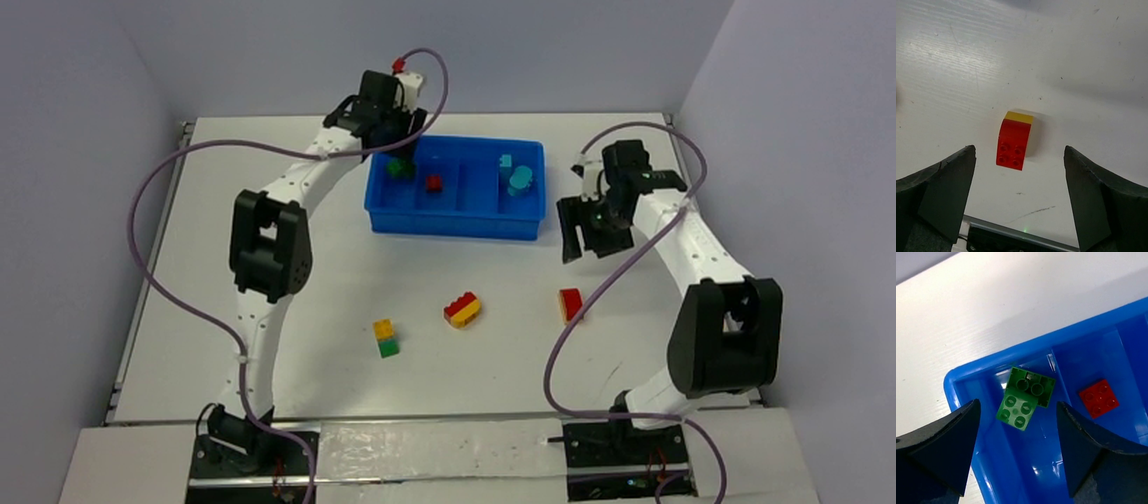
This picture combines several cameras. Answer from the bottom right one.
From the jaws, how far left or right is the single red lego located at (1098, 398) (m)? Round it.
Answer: It's 0.08 meters right.
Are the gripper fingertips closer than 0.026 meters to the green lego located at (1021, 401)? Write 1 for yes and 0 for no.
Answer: 0
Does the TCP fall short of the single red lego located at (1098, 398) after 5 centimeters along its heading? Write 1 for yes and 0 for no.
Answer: 0
